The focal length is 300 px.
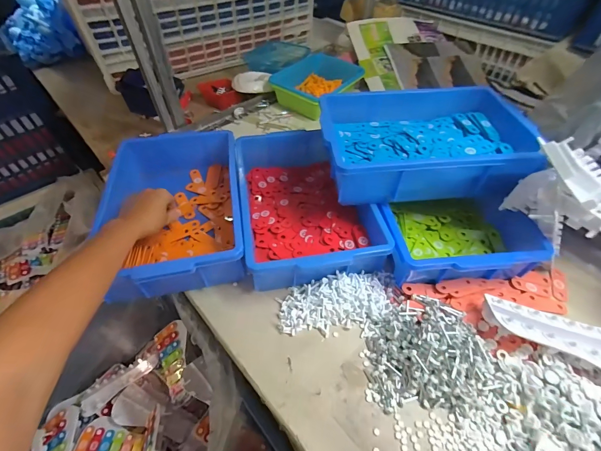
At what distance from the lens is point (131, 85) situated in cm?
88.3

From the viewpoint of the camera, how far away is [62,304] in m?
0.323

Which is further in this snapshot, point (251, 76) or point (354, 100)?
point (251, 76)

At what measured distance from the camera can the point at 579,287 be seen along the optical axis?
1.842 ft

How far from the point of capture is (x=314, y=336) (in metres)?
0.480

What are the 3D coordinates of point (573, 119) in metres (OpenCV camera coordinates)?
(0.461, -0.179, 0.502)

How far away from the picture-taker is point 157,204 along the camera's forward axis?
21.07 inches

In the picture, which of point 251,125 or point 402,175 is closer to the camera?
point 402,175

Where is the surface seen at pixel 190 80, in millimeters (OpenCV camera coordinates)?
(-423, -559, 1149)

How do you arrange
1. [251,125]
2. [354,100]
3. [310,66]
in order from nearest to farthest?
1. [354,100]
2. [251,125]
3. [310,66]

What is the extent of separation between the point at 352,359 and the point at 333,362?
0.030m

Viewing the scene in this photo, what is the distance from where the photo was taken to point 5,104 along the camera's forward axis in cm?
99.9

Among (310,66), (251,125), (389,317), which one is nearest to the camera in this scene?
(389,317)

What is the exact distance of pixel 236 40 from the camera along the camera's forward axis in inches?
44.66

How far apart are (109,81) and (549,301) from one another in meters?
1.338

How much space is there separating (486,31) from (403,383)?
1267 mm

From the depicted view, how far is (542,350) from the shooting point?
434mm

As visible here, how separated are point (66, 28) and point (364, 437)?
1.673 m

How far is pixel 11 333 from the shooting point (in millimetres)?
274

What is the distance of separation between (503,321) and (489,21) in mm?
1148

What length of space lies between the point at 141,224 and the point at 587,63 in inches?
31.43

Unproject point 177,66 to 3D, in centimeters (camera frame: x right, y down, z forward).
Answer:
(-45.3, -58.4, 109.5)

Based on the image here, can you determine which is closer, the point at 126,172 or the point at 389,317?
the point at 389,317
